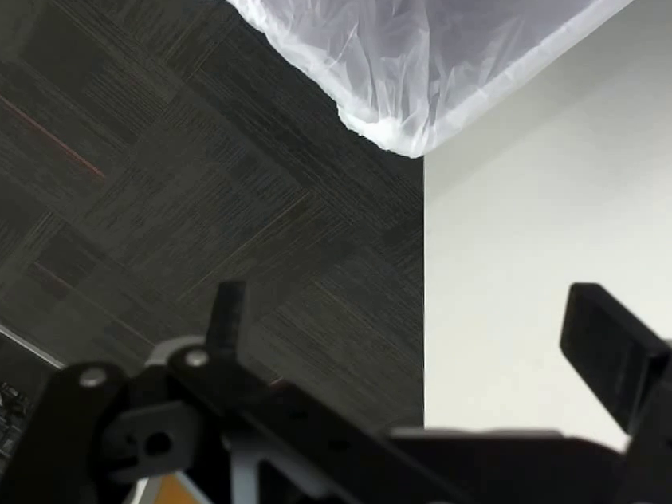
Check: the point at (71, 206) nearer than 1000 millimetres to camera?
No.

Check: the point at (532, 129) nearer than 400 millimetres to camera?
No.

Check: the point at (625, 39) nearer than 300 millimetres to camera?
No.

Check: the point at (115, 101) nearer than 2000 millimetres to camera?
Yes.

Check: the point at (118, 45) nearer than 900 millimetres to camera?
No.

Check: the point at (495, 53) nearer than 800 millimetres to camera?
Yes.

